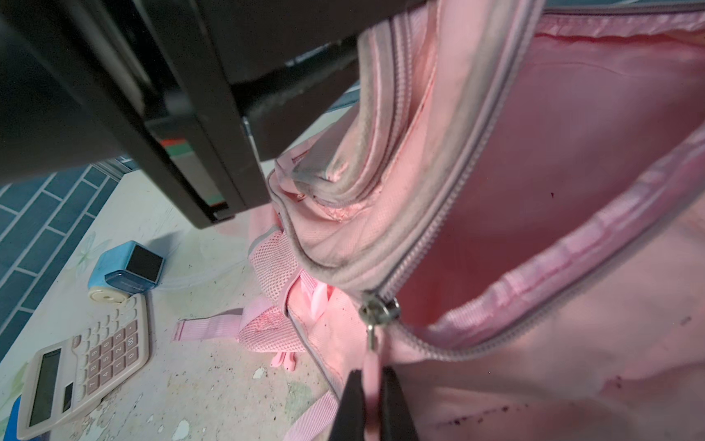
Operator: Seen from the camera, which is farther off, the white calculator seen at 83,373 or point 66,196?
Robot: point 66,196
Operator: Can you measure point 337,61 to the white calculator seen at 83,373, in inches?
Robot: 20.2
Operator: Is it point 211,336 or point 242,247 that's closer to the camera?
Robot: point 211,336
